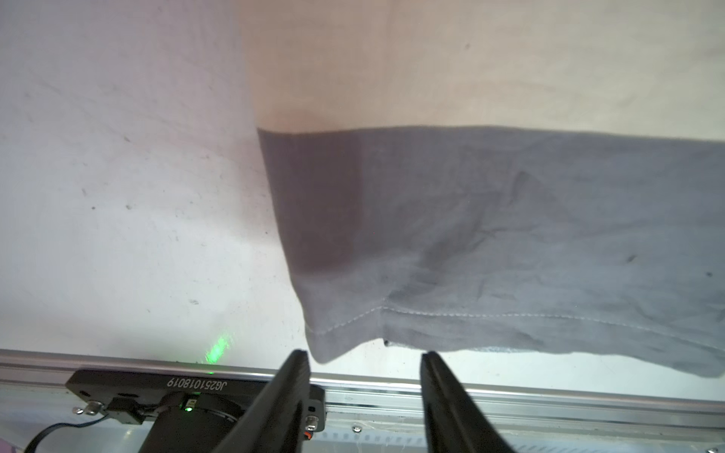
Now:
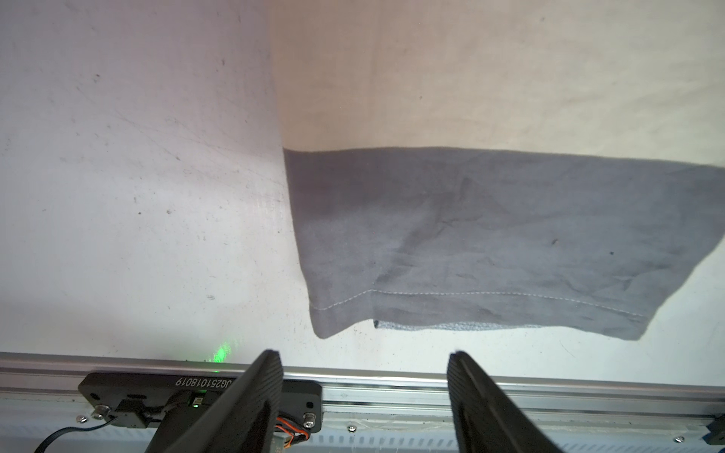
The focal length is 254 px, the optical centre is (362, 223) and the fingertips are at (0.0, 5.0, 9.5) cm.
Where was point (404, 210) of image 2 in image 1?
[429, 213]
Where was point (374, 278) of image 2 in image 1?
[386, 294]
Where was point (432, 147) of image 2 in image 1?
[477, 127]
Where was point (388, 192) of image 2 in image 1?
[409, 190]
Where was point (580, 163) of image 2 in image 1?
[699, 153]
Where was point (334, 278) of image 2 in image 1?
[335, 297]
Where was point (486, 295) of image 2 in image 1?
[527, 317]
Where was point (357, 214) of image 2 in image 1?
[365, 219]
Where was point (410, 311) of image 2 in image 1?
[429, 334]
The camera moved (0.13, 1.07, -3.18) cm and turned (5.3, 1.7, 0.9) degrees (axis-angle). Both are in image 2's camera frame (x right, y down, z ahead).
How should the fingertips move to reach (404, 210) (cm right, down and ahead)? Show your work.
In image 1: (429, 213)
Lens distortion: small
With the camera's turn undone = (429, 213) rotated by (-5.3, -1.7, -0.9) degrees = (421, 236)
Shift in y = 236 - 210 = 26 px
Pixels from centre = 236 - 223 = 13 px
Depth = (focal length · move down - pixels from centre · move ahead) / shift = (254 · 1.07 - 13 · (-3.18)) / 26 = (271.78 - (-41.34)) / 26 = 313.12 / 26 = 12.0 cm
Right of the camera = (x - centre x) · depth / focal length = (404 - 362) · 12.0 / 254 = 2.0 cm
Down from the camera = (y - centre y) · depth / focal length = (210 - 223) · 12.0 / 254 = -0.6 cm
From the fingertips = (right, down, depth) - fingertips = (2.0, -0.6, 12.0) - (0.0, 5.0, 9.5) = (2.0, -5.6, 2.5) cm
Would the fingertips close on that exact spot? no
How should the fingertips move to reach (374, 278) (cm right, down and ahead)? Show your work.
In image 1: (386, 294)
Lens distortion: small
With the camera's turn undone = (386, 294) rotated by (-5.3, -1.7, -0.9) degrees = (380, 320)
Shift in y = 320 - 278 = 42 px
Pixels from centre = 320 - 223 = 97 px
Depth = (focal length · move down - pixels from centre · move ahead) / shift = (254 · 1.07 - 97 · (-3.18)) / 42 = (271.78 - (-308.46)) / 42 = 580.24 / 42 = 13.8 cm
Right of the camera ≈ 0.7 cm
Down from the camera ≈ 2.8 cm
From the fingertips = (right, down, depth) - fingertips = (0.7, 2.8, 13.8) - (0.0, 5.0, 9.5) = (0.7, -2.2, 4.3) cm
Would the fingertips close on that exact spot? no
